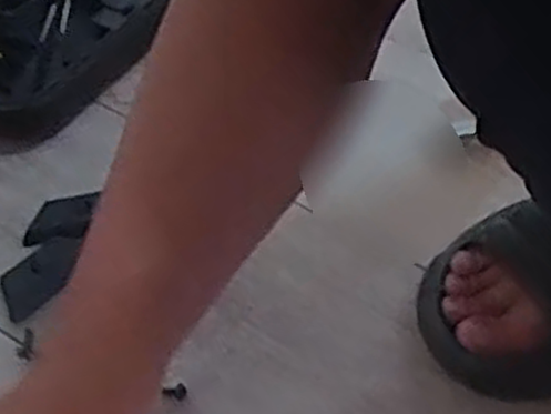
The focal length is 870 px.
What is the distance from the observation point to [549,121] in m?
0.41

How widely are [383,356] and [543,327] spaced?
0.321 feet

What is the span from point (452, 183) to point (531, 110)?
23.8 centimetres

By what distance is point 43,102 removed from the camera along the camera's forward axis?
632mm

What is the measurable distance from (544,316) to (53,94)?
37.0cm

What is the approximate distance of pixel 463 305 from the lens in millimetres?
540

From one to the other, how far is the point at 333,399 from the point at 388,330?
6.6 centimetres

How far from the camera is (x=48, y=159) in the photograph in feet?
2.10

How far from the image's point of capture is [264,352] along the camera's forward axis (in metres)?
0.55

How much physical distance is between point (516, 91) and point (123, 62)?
365 millimetres

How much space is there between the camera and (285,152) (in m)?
0.38

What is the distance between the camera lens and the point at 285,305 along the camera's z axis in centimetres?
58.4

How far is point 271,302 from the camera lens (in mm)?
584

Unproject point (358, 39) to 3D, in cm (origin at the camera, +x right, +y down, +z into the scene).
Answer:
(3.6, -7.2, 39.2)

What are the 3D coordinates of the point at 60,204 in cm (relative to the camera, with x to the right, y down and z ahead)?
(-14.9, -0.2, 59.8)

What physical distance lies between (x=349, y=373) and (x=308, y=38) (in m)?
0.24

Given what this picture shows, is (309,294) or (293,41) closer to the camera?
(293,41)

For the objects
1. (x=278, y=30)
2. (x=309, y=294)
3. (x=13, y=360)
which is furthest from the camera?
(x=309, y=294)

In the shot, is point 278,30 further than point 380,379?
No

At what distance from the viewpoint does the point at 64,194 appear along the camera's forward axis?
61.1 centimetres

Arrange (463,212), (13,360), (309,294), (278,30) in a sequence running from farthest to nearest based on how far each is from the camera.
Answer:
(463,212) → (309,294) → (13,360) → (278,30)

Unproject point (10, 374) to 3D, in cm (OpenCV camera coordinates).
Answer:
(-16.2, 10.2, 51.8)
